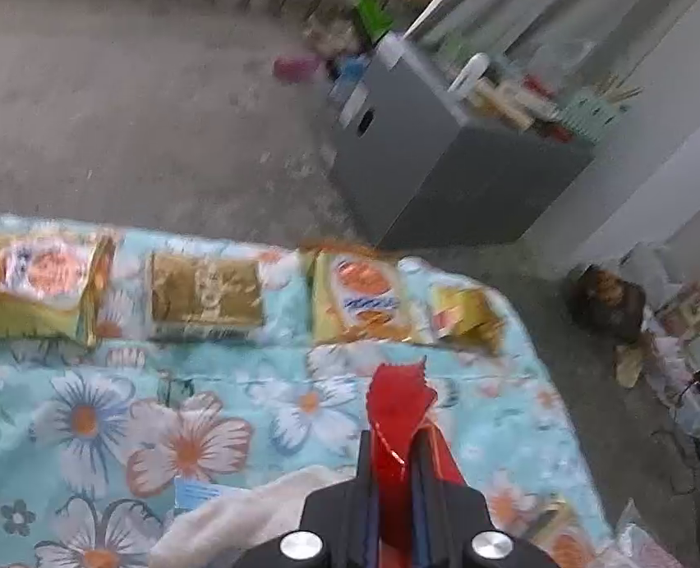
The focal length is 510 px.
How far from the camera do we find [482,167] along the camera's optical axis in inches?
42.61

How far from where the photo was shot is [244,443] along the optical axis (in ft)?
0.874

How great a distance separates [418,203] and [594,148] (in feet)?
1.880

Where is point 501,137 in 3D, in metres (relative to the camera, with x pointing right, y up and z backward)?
(0.318, 0.318, -1.015)

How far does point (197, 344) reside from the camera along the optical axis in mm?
297

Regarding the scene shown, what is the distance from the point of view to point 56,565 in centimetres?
18.0

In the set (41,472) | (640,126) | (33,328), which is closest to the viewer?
(41,472)

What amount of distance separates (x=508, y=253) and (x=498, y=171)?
0.419 meters

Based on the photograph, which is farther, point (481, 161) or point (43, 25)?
point (43, 25)

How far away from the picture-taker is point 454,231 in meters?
1.282

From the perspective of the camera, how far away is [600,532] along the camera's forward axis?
0.334 metres

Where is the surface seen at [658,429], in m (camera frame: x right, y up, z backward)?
(0.948, -0.435, -1.299)

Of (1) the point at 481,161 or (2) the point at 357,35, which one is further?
(2) the point at 357,35

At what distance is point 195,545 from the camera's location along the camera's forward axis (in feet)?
0.598

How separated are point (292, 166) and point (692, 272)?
146.2cm

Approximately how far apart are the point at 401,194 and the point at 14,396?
964 millimetres

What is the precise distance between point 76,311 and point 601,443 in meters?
1.265

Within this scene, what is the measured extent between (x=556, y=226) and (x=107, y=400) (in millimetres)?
1467

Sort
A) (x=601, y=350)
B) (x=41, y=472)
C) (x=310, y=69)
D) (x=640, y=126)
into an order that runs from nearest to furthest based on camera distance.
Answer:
1. (x=41, y=472)
2. (x=640, y=126)
3. (x=601, y=350)
4. (x=310, y=69)

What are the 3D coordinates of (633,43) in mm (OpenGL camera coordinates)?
(815, 733, -1200)

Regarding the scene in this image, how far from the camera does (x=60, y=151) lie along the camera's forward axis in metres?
0.988

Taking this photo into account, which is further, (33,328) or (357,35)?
(357,35)

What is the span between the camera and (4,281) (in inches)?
9.68
